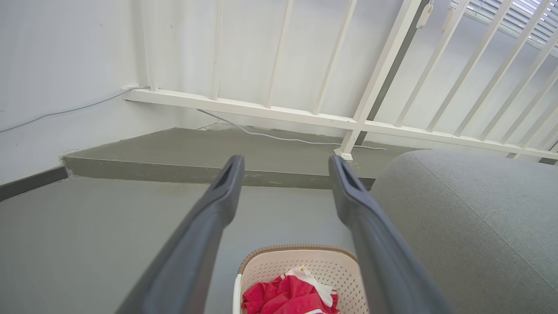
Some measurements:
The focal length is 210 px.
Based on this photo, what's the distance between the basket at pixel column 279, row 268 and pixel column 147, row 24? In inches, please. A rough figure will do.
29 inches
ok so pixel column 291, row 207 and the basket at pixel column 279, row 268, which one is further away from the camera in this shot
pixel column 291, row 207
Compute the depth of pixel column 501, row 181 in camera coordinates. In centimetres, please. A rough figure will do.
49 centimetres
